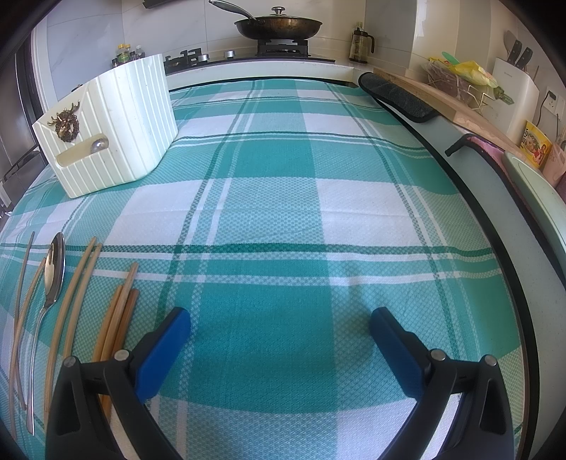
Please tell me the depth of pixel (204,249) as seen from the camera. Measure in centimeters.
13.7 centimeters
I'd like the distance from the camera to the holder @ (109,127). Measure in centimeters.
13.2 centimeters
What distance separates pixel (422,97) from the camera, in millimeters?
209 millimeters
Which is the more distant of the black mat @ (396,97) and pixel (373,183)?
the black mat @ (396,97)
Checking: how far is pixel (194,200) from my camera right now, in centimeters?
16.7 centimeters
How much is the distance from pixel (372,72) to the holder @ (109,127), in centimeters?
52.3 centimeters
